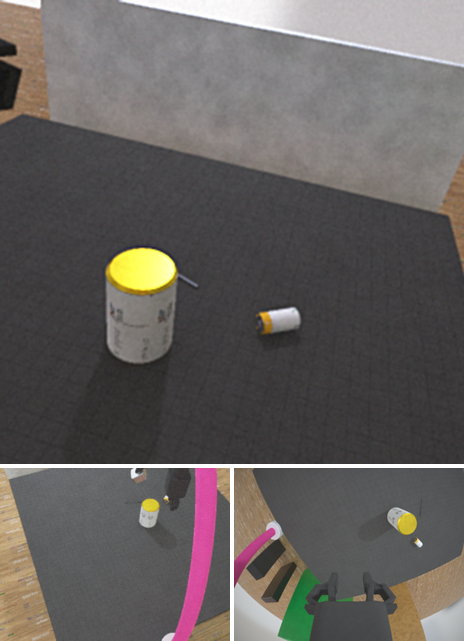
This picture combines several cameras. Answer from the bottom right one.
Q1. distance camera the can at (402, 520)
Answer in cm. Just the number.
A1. 27.5

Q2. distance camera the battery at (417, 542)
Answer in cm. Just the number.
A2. 40.3

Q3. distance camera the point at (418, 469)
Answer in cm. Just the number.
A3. 25.1

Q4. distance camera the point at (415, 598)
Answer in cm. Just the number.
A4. 188.7

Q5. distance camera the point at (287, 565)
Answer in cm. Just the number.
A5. 133.0

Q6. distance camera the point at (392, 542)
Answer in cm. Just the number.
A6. 43.8

